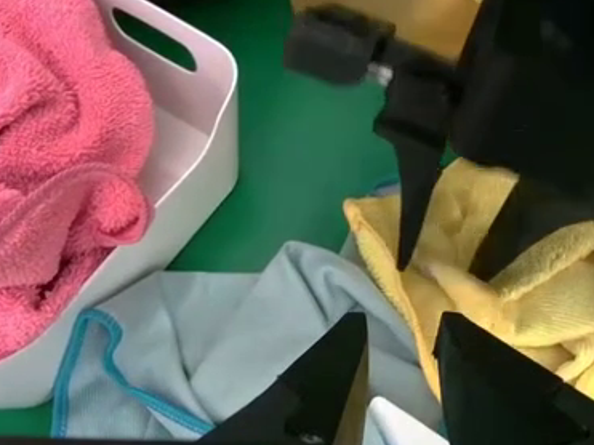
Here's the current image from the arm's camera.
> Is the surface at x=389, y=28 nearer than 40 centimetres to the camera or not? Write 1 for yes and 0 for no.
1
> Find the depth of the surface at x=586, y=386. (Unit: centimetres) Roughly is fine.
21 centimetres
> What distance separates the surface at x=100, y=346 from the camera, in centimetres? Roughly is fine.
25 centimetres
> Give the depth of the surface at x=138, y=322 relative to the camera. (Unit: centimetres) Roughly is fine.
25 centimetres
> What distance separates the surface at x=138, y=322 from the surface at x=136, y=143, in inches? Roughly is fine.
3 inches
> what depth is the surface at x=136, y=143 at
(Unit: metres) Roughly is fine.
0.26 metres
